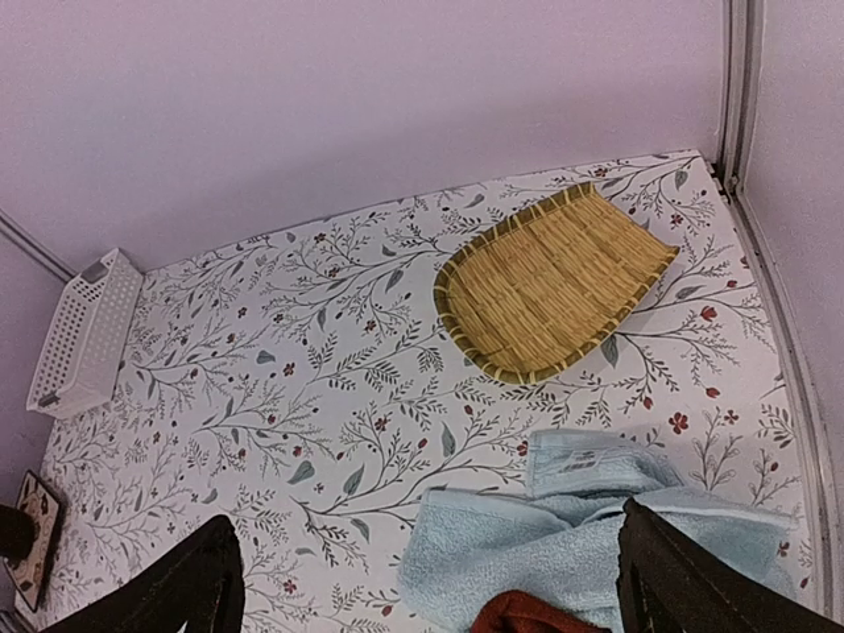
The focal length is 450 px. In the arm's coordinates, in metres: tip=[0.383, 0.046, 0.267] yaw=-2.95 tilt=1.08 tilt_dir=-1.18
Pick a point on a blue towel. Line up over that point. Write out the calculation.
Blue towel: pixel (549, 543)
Where the gripper would land: (539, 562)
Error right in the image: about 0.006 m
Error up in the image: about 0.012 m
Image right, in the arm's axes = (cos(yaw), sin(yaw)) = (cos(-2.95), sin(-2.95)) = (-0.982, -0.190)
Image up, in the arm's axes = (-sin(yaw), cos(yaw)) = (0.190, -0.982)
Move = error right * image right + error up * image up = 0.006 * (-0.982, -0.190) + 0.012 * (0.190, -0.982) = (-0.004, -0.013) m
Target = tip + move = (0.383, 0.046) + (-0.004, -0.013) = (0.379, 0.033) m
Length of the move = sqrt((-0.004)^2 + (-0.013)^2) = 0.014 m
Lined up before moving (within 0.02 m)? 0.014 < 0.02, so yes
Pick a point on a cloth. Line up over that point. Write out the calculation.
Cloth: pixel (514, 612)
Where the gripper would land: (539, 562)
Error right in the image: about -0.015 m
Error up in the image: about -0.030 m
Image right, in the arm's axes = (cos(yaw), sin(yaw)) = (cos(-2.95), sin(-2.95)) = (-0.982, -0.190)
Image up, in the arm's axes = (-sin(yaw), cos(yaw)) = (0.190, -0.982)
Move = error right * image right + error up * image up = -0.015 * (-0.982, -0.190) + (-0.030) * (0.190, -0.982) = (0.009, 0.032) m
Target = tip + move = (0.383, 0.046) + (0.009, 0.032) = (0.392, 0.078) m
Length of the move = sqrt(0.009^2 + 0.032^2) = 0.033 m
Lined up before moving (within 0.02 m)? 0.033 >= 0.02, so no
